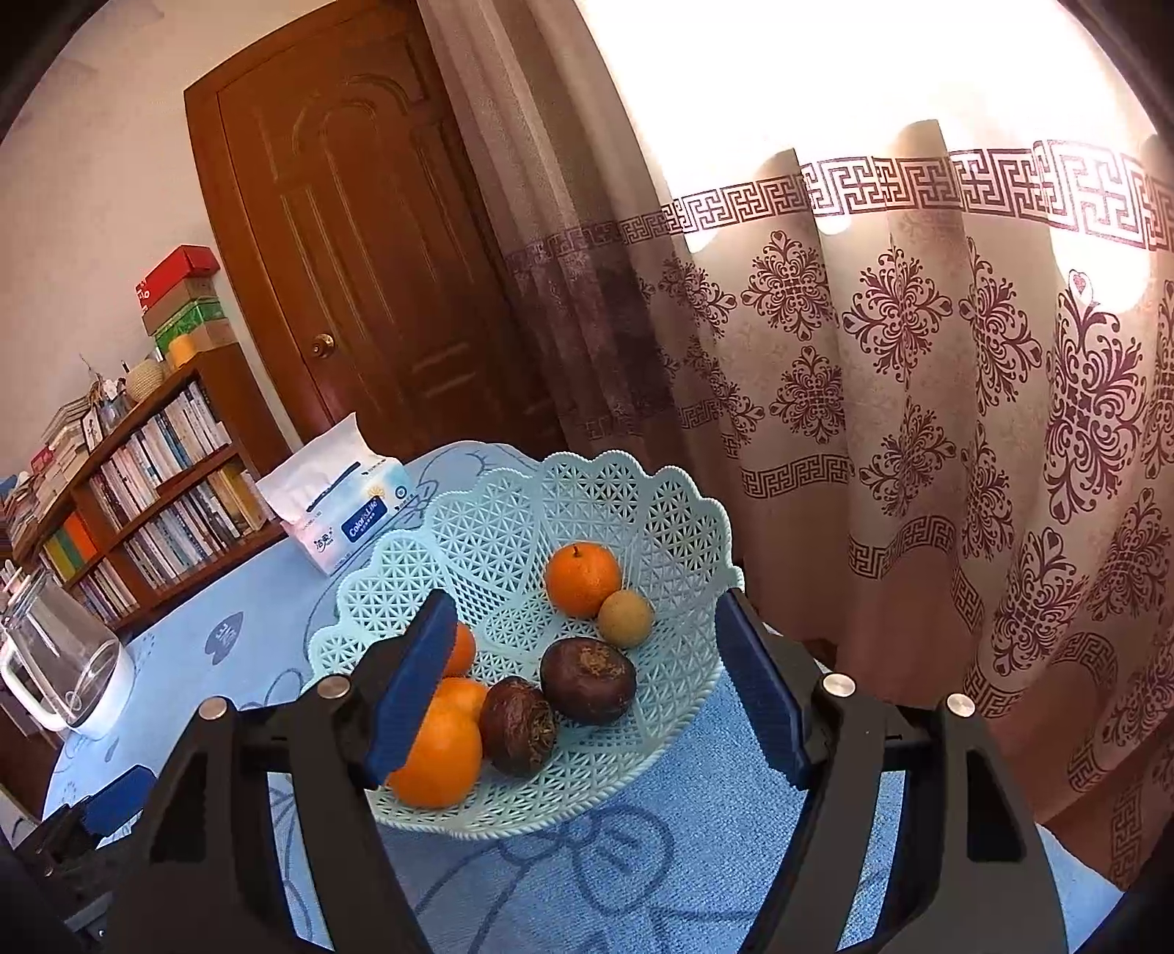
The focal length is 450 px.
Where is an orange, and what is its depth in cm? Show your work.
Position in the image: (580, 571)
Edges: (555, 607), (606, 548)
Size in pixels = √((606 − 555)² + (607 − 548)²) = 78 px
Real size ≈ 4.0 cm
Depth = focal length × real size ÷ size in pixels = 450 × 4.0 ÷ 78 = 23.1 cm
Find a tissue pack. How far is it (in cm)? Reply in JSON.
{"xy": [336, 492], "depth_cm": 38.2}
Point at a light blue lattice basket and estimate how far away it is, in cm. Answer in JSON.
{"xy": [486, 541], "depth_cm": 28.3}
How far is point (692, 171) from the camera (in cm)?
46.3
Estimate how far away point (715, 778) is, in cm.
14.0
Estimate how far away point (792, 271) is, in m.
0.492
